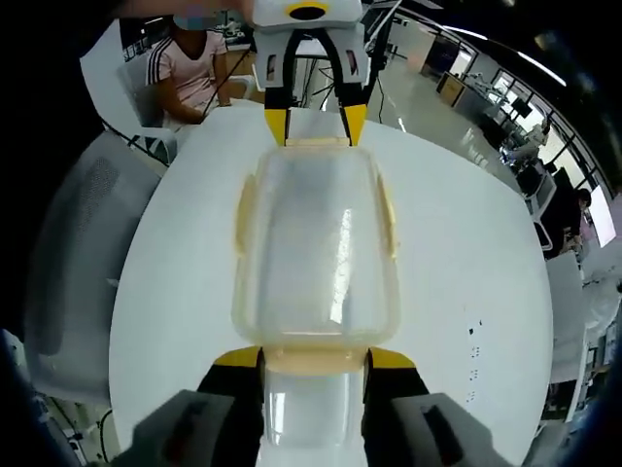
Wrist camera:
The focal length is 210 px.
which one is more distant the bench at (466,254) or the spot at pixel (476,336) The bench at (466,254)
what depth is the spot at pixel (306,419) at Approximately 186 millimeters
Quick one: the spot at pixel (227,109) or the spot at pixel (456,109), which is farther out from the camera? The spot at pixel (456,109)
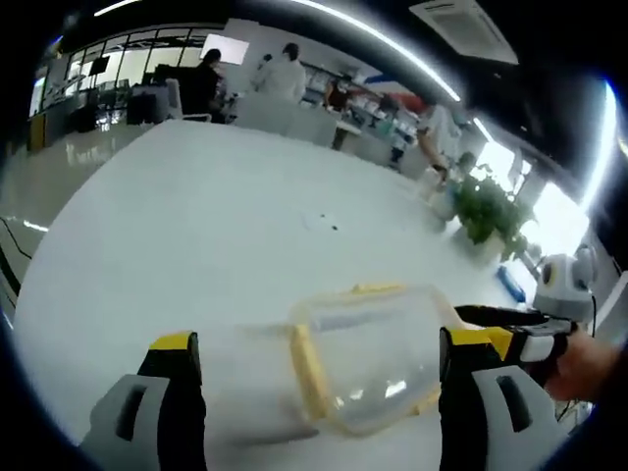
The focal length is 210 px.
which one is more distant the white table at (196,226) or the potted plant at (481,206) The potted plant
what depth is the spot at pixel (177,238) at Approximately 214 millimeters
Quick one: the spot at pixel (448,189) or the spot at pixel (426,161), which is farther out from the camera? The spot at pixel (426,161)
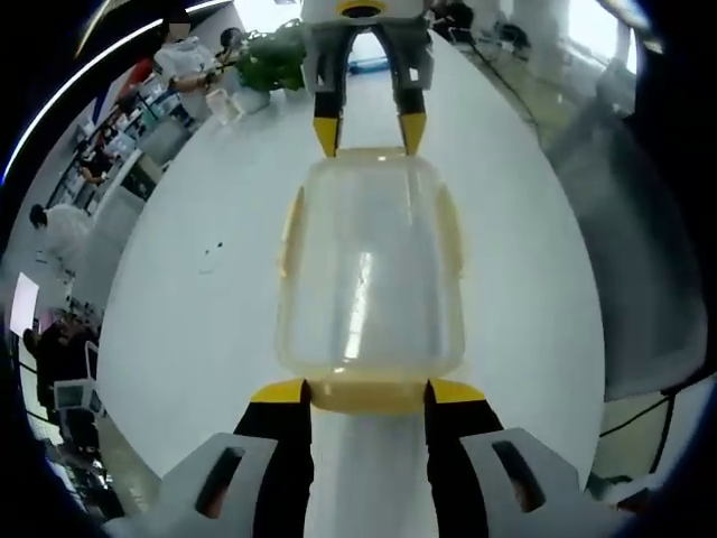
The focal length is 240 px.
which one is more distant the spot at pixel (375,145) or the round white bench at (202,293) The spot at pixel (375,145)
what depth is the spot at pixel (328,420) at Approximately 218 millimeters
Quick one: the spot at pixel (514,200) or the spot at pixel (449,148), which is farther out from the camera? The spot at pixel (449,148)
